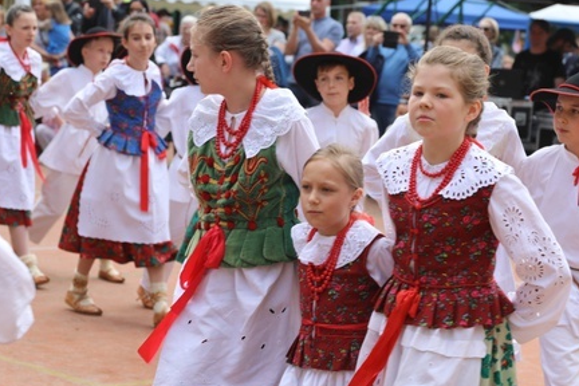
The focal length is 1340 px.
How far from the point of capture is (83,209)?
8922mm

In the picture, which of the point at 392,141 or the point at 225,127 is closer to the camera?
the point at 225,127

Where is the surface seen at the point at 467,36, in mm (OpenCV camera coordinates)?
(781, -687, 5886)

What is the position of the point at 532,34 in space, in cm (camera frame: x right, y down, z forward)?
(283, -184, 1554)

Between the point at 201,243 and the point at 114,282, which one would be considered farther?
the point at 114,282

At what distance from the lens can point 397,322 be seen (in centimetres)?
427

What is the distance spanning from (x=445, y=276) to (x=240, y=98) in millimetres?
1034

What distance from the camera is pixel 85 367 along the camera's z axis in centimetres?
739

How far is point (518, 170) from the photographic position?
19.7ft

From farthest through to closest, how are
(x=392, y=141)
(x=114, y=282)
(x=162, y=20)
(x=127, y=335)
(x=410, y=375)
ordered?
(x=162, y=20), (x=114, y=282), (x=127, y=335), (x=392, y=141), (x=410, y=375)

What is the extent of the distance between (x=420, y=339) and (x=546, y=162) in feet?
6.40

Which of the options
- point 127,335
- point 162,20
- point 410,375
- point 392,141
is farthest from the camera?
point 162,20

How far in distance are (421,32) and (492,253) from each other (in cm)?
2824

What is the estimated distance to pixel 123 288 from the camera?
10.00 metres

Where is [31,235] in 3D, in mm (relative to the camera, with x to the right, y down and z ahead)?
(-1978, 324, 10286)

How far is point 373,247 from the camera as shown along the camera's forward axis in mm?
4551

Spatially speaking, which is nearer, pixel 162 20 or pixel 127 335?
pixel 127 335

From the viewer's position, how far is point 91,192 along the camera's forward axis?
350 inches

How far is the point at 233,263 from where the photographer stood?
464cm

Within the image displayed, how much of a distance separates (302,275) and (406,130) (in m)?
1.31

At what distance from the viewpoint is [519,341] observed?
4.47 metres

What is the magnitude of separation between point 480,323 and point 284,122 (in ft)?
3.35

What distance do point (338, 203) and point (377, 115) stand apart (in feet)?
40.0
